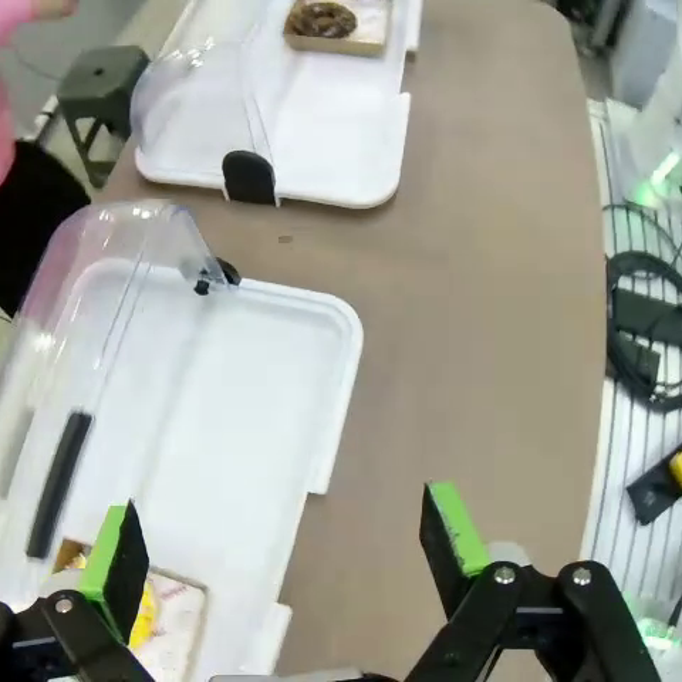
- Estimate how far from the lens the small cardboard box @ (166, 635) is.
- Maybe 0.399 m.
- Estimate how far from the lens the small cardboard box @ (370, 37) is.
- The small cardboard box @ (370, 37) sits about 0.618 m away.
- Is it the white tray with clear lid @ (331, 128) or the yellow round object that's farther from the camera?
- The white tray with clear lid is the more distant one.
